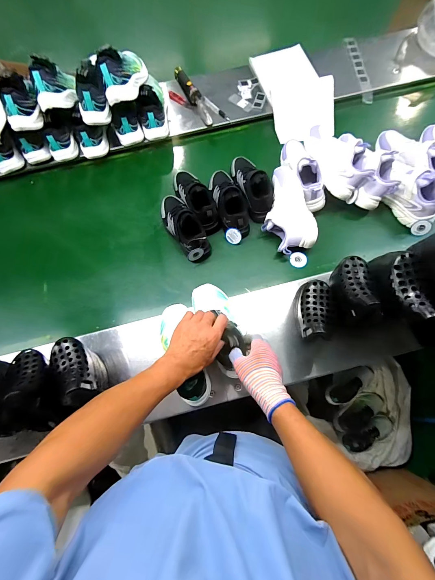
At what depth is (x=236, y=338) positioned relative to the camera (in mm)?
528

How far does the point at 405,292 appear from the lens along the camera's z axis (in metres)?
0.461

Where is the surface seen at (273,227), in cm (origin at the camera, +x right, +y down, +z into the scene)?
(15.4, -16.9, 70.1)

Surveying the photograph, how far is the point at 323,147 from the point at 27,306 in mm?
921

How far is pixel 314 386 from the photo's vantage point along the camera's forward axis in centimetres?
117.7

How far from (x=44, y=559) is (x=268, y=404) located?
30.2 centimetres

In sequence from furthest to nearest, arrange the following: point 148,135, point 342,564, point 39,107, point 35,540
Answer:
1. point 148,135
2. point 39,107
3. point 342,564
4. point 35,540

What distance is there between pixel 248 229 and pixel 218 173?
0.195 metres

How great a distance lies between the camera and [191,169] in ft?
2.856

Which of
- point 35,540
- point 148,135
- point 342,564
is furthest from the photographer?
point 148,135

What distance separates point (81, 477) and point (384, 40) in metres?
1.473

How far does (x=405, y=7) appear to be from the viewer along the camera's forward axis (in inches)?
60.75

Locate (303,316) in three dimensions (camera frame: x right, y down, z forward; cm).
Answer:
(17.3, 5.3, 51.3)

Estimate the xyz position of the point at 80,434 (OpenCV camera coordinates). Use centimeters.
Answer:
(-15.9, 16.8, 29.9)

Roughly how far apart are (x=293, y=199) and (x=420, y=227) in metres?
0.361

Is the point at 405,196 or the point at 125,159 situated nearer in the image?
the point at 405,196

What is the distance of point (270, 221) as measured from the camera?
2.263 feet

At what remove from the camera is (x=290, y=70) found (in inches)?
33.52

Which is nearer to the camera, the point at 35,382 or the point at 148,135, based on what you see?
the point at 35,382

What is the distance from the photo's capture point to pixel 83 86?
630mm

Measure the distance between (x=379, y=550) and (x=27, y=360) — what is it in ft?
1.955

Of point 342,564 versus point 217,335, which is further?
point 217,335

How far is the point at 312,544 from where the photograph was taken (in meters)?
0.285
